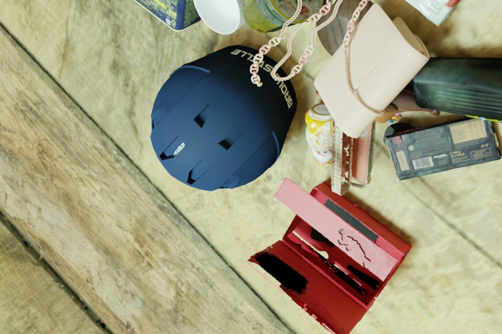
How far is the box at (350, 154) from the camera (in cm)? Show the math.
Edge pixels: (336, 125), (333, 191)
Physical size ≈ 11.1 cm
Size in the image = √((336 - 333)² + (191 - 125)²) = 66 px
Focal length ≈ 530 px
Depth = focal length × physical size / size in the image = 530 × 11.1 / 66 = 89.1 cm
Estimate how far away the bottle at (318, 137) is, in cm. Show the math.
Edge pixels: (318, 103), (320, 164)
Physical size ≈ 10.6 cm
Size in the image = √((320 - 318)² + (164 - 103)²) = 61 px
Depth = focal length × physical size / size in the image = 530 × 10.6 / 61 = 92.1 cm
